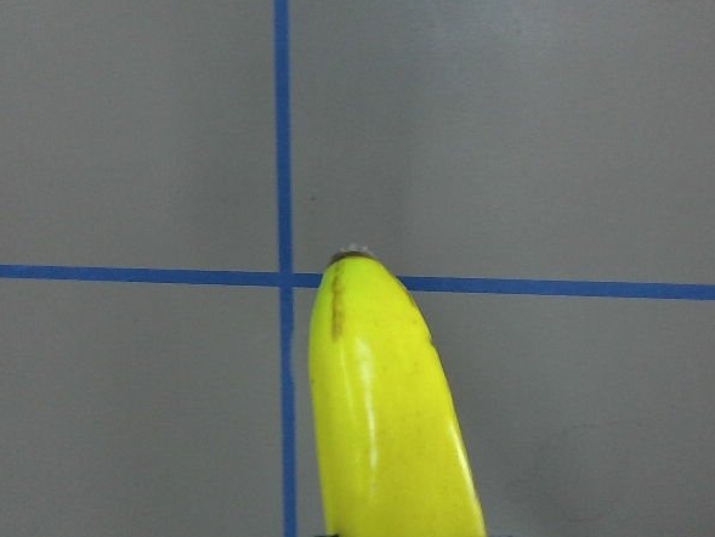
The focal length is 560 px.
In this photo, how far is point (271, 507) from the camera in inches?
16.52

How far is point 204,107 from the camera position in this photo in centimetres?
39.0

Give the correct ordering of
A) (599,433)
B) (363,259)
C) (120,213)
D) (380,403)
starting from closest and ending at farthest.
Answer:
(380,403) < (363,259) < (599,433) < (120,213)

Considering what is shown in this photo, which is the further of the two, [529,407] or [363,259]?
[529,407]

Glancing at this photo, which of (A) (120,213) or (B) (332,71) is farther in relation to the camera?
(A) (120,213)

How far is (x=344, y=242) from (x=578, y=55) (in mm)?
194

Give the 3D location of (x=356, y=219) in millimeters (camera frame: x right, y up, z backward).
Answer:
(-1, 34, -385)

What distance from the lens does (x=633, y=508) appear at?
1.257 ft

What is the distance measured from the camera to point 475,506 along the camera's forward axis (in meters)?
0.148

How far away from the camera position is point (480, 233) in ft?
1.230

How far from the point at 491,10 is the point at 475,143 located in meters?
0.085

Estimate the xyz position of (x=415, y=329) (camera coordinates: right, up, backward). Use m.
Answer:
(0.017, -0.018, -0.163)

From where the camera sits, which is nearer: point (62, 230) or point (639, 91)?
point (639, 91)

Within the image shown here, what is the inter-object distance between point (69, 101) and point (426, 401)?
371mm

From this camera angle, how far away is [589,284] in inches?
14.54

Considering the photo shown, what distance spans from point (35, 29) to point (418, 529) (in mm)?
428

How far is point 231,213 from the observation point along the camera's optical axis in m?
0.396

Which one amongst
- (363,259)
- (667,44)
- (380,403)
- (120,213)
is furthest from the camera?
(120,213)

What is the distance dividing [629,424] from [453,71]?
0.264 m

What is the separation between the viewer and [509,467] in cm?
39.2

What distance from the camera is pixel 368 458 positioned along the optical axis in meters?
0.144

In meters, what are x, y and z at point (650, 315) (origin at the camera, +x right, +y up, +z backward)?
(0.193, -0.031, -0.366)

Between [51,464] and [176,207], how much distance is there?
0.228 meters
